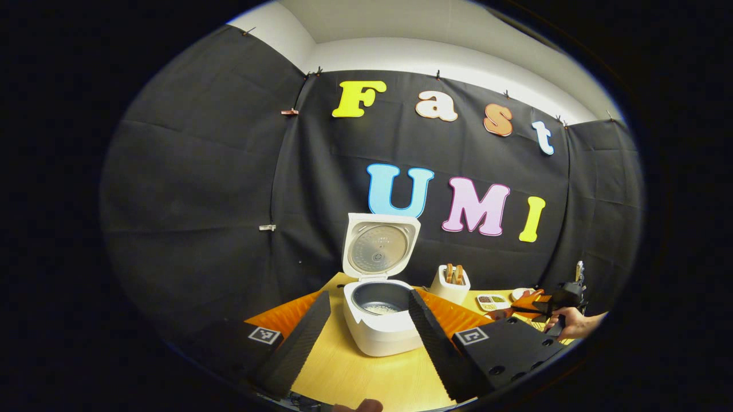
The pot @ (382, 307) is at a depth of 53.5 cm.
Between the white toaster @ (450, 284) and the white rice cooker @ (381, 335), the one that comes first in depth is the white rice cooker.
Pixel (461, 102) lies at a distance from the white toaster @ (450, 284) of about 104.1 cm.
From the viewpoint of this photo, pixel (246, 301) is 68.6 cm away.
Pixel (267, 292) lies at a distance from the pot @ (382, 307) of about 72.9 cm.
Looking through the camera, pixel (466, 136) is about 78.1 cm away.
